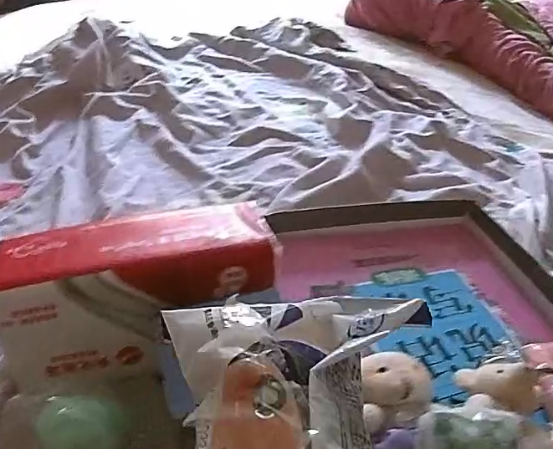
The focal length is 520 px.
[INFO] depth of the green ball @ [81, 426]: 236mm.
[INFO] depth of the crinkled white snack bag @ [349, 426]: 104mm.
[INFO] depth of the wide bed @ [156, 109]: 656mm.
